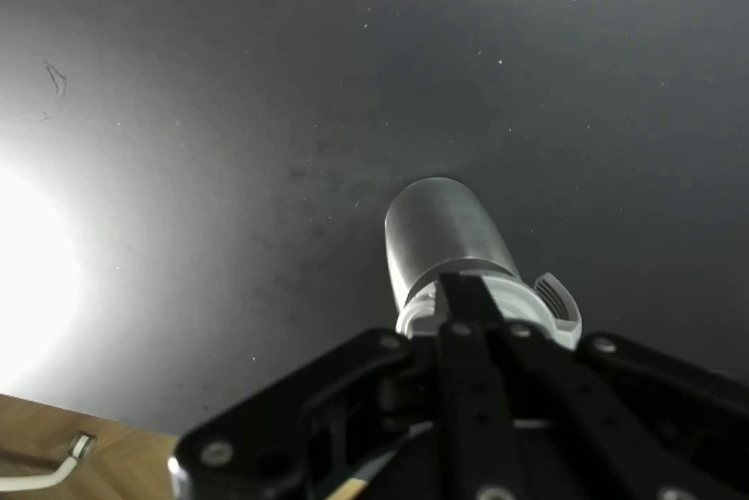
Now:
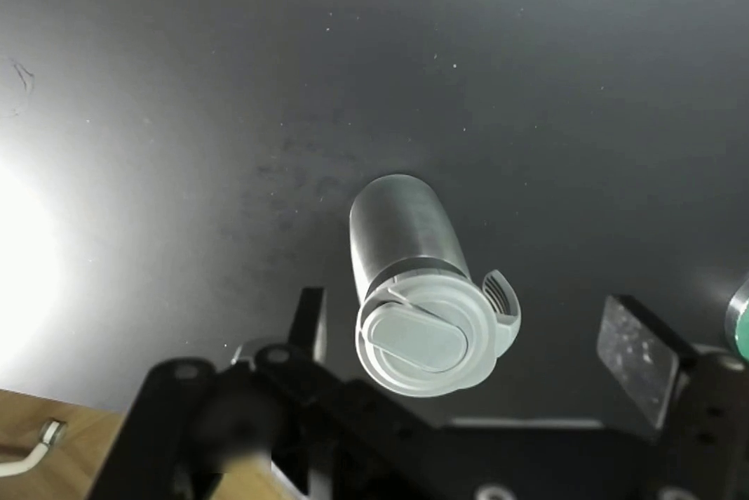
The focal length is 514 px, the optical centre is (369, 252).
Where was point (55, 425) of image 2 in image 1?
[85, 439]
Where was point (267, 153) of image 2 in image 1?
[300, 156]
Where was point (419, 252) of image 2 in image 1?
[463, 253]
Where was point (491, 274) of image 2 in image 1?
[543, 278]
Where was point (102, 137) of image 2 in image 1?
[132, 141]
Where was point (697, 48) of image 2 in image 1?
out of view
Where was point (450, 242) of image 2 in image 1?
[496, 243]
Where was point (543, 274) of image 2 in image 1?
[593, 286]
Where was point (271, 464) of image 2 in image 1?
on the gripper
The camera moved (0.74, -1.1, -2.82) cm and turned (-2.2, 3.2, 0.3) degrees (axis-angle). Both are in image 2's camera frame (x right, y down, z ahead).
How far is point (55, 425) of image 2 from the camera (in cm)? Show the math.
Same point in image 1: (85, 439)
Lens distortion: small
With the camera's turn undone = (85, 439) rotated by (2.2, -3.2, -0.3) degrees = (51, 424)
Parallax in x = 51 - 55 = -4 px, too small to triangulate
Depth ≈ 147.2 cm
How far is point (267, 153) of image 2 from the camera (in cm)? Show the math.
Same point in image 1: (300, 156)
Lens distortion: small
With the camera's turn undone = (300, 156) rotated by (2.2, -3.2, -0.3) degrees = (269, 135)
Parallax in y = 135 - 153 = -18 px
Pixels from centre = 135 - 252 = -117 px
Depth = (focal length × move down - pixels from centre × move ahead) / parallax = (514 × (-1.1) - (-117) × (-2.82)) / (-18) = (-565.4 - 329.94) / (-18) = -895.34 / (-18) = 49.7 cm
